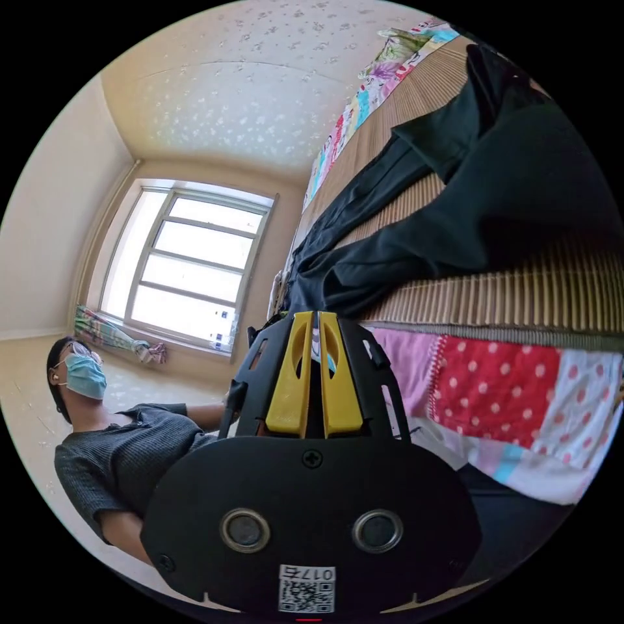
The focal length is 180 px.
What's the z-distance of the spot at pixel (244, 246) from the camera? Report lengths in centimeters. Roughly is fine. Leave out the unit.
208
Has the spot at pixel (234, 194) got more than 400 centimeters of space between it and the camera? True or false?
false
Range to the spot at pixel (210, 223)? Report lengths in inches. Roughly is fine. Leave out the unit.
76
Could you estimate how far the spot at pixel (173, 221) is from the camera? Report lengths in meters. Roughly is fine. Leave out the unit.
1.78
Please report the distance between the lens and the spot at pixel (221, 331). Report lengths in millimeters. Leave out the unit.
1954
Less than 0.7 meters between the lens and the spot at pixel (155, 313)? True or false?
false
